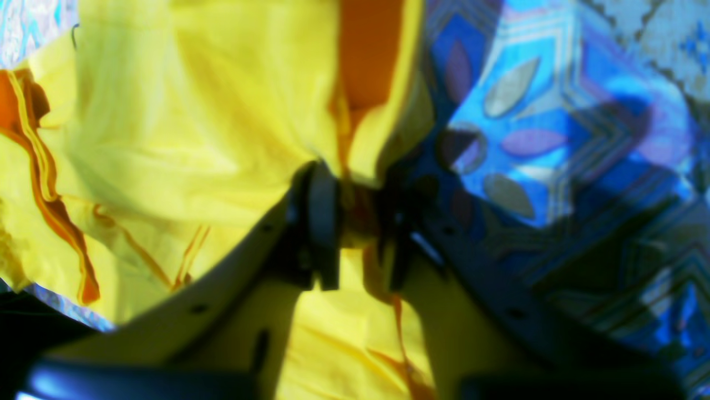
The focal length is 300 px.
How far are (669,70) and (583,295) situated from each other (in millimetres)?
65

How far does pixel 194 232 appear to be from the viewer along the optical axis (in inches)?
6.00

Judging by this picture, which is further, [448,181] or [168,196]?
[168,196]

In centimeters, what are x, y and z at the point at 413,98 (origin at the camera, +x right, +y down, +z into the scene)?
(1.7, -3.0, 9.0)

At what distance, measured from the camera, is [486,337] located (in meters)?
0.06

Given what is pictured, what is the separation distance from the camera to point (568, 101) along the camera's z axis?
8.2 cm

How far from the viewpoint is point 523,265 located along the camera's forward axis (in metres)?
0.10

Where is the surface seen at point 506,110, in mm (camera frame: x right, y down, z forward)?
(44, -27, 89)

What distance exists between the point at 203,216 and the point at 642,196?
0.529 ft

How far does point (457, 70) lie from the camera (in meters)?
0.09

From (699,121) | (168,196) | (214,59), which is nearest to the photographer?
(699,121)

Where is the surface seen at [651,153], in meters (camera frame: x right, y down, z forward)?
(0.077, -0.012, 0.078)

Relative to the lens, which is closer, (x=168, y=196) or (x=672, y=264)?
(x=672, y=264)

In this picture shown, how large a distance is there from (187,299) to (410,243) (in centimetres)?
5.5

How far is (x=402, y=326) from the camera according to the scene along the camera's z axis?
0.12 metres

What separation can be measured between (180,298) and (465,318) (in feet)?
0.19

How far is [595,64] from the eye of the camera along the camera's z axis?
77mm

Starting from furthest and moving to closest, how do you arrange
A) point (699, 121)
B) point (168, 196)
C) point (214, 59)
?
point (168, 196), point (214, 59), point (699, 121)

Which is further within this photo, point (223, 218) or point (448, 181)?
point (223, 218)

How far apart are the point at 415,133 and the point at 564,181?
0.149ft

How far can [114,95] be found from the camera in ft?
0.49

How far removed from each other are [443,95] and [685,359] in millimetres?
105

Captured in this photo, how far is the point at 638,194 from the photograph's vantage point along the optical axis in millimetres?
81
